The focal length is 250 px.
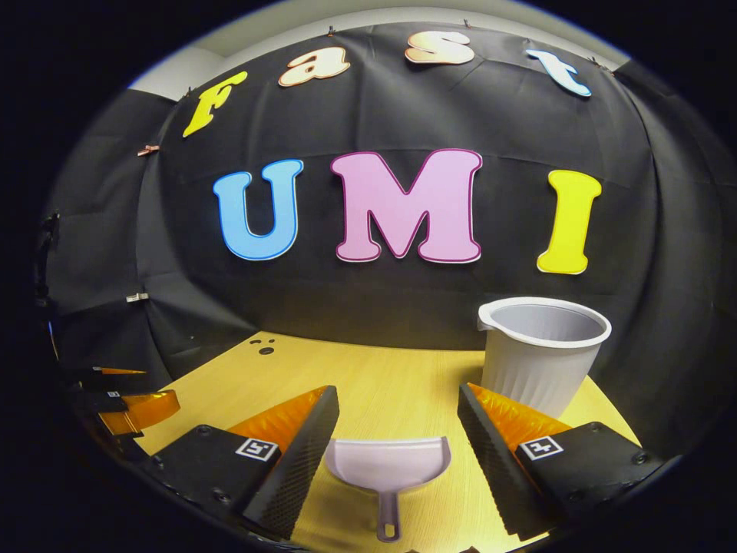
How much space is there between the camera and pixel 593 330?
0.274m

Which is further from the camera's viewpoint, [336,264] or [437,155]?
[336,264]

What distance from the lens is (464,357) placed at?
62.6cm

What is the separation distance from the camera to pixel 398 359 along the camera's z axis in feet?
2.122

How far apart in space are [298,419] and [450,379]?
531mm

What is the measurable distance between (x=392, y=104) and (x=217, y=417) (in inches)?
36.36

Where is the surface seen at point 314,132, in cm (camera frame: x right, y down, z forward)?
(-15.9, -43.9, 54.7)

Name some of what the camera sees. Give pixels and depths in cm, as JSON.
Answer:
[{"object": "tabletop", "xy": [381, 376], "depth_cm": 56.9}]

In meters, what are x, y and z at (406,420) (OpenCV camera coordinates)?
(0.065, 0.316, 0.396)

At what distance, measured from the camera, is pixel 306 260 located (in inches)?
26.58

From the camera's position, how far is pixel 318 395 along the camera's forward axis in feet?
0.427

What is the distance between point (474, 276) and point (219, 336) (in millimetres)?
887

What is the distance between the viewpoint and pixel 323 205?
0.612m

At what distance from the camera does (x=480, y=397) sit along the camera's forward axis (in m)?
0.111

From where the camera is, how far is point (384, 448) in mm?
319

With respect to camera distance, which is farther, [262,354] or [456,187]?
[262,354]

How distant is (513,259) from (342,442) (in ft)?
1.944

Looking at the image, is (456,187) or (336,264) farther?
(336,264)
